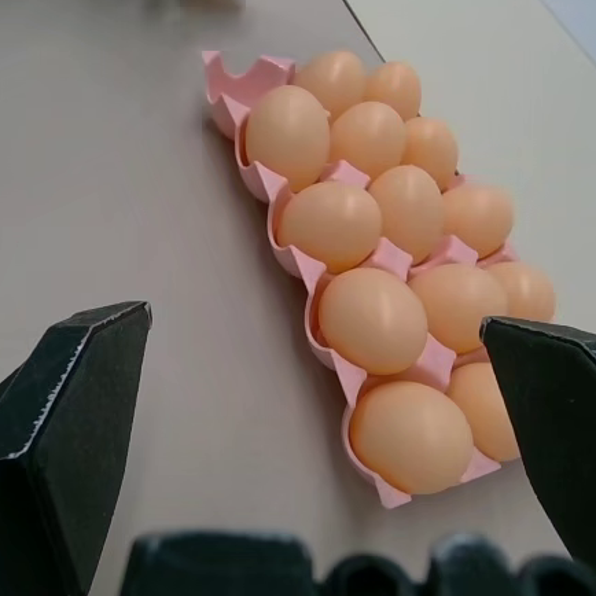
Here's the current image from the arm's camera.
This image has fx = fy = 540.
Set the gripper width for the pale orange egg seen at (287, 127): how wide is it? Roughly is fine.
0.04m
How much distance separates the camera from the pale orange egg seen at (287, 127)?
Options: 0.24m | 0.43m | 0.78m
0.24m
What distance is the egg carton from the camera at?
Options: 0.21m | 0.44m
0.21m
